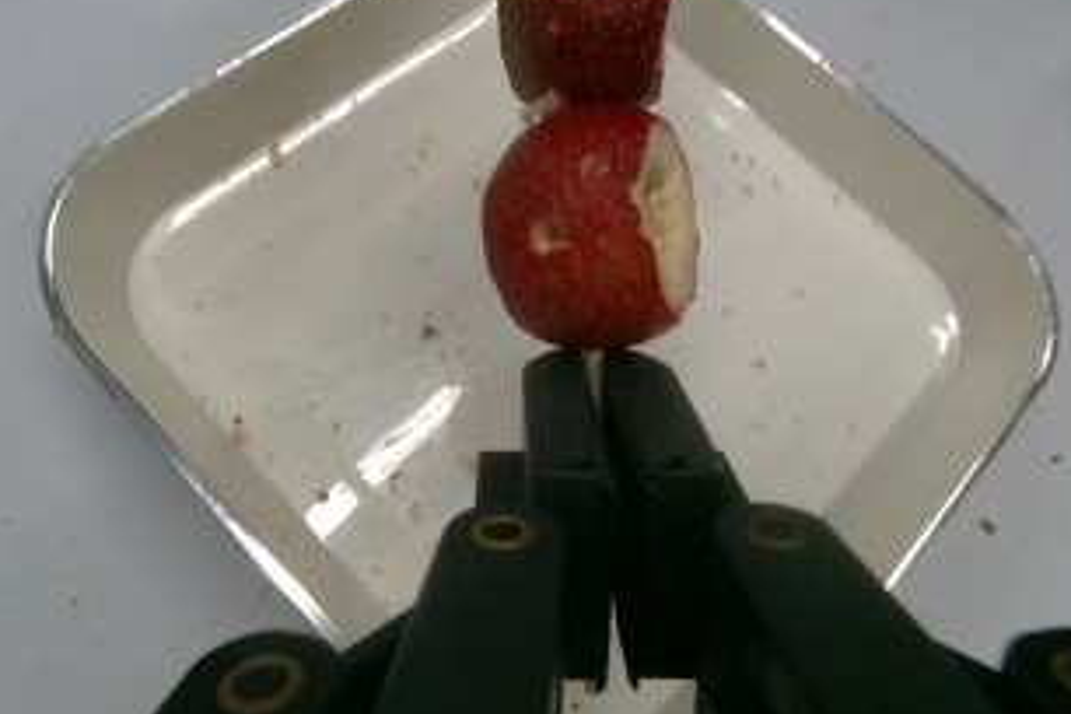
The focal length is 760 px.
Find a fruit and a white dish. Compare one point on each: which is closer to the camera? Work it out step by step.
Fruit: at (589, 201), depth: about 8.8 cm
White dish: at (278, 306), depth: about 14.4 cm
Comparison: 8.8 < 14.4
Closer: fruit
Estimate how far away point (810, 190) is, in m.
0.17
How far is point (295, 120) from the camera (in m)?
0.16
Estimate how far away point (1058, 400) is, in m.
0.16
